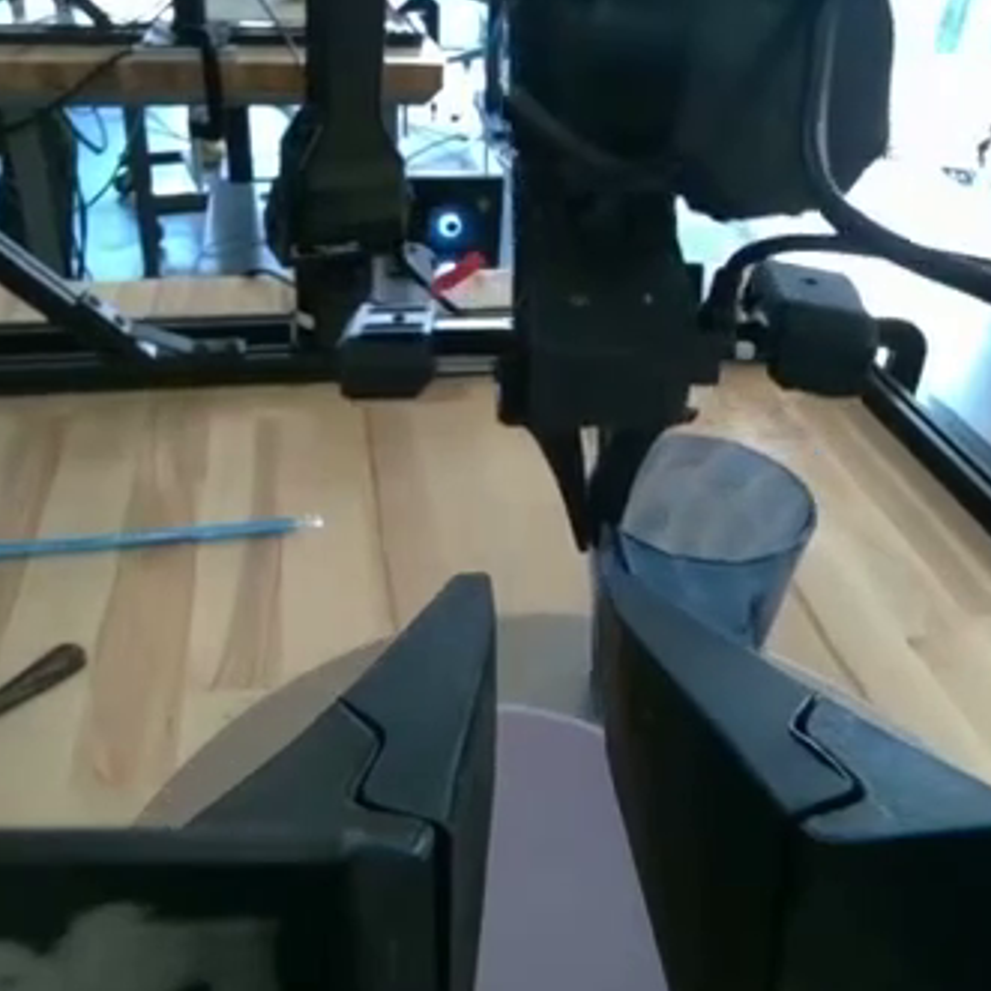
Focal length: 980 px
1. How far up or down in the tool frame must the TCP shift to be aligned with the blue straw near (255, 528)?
The up/down move of the end effector in its own frame that lines it up with the blue straw near (255, 528) is 6.7 inches down.
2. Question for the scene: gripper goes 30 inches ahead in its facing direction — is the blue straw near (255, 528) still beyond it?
no
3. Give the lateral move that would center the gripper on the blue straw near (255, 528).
The horizontal offset in the image from the tool tip to the blue straw near (255, 528) is 5.2 inches left.
